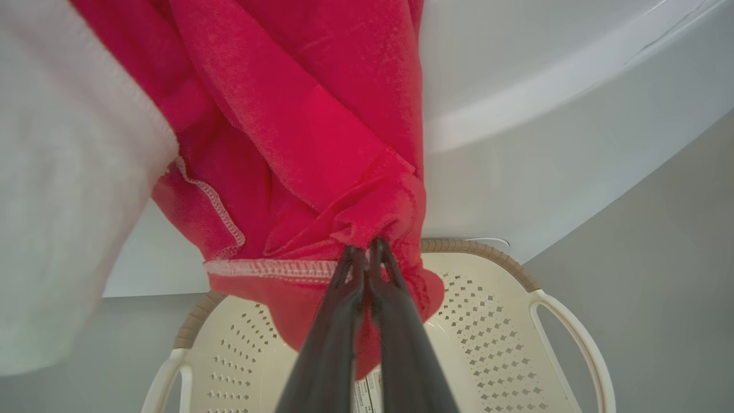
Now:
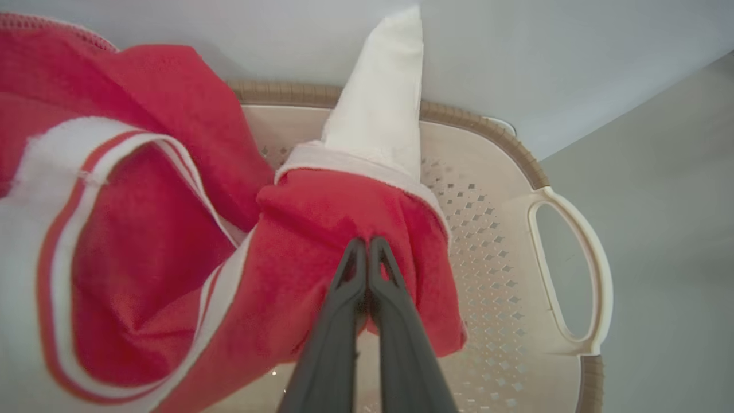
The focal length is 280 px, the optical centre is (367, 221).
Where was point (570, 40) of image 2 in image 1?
[528, 183]
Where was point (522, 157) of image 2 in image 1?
[514, 265]
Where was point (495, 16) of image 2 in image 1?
[466, 184]
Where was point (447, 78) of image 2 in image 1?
[443, 215]
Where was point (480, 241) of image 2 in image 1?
[498, 335]
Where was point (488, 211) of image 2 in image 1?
[499, 309]
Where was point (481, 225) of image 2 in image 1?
[496, 321]
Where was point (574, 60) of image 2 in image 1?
[537, 191]
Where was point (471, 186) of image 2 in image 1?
[481, 287]
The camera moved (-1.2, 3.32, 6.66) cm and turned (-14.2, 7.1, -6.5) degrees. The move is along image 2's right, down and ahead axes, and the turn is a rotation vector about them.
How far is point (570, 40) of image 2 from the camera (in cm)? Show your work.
Match in image 1: (528, 183)
Lens distortion: too large to triangulate
Estimated depth ≈ 15.8 cm
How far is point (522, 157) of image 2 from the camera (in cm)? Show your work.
Match in image 1: (514, 265)
Lens distortion: small
With the camera's turn undone = (514, 265) rotated by (14.2, -7.1, 6.5) degrees = (469, 208)
Disparity in x = 469 - 522 = -53 px
Pixels from centre = 469 - 367 = 102 px
Depth = (focal length * move right - pixels from centre * move ahead) / disparity = (280 * (-1.2) - 102 * 6.66) / (-53) = (-336 - 679.32) / (-53) = -1015.32 / (-53) = 19.2 cm
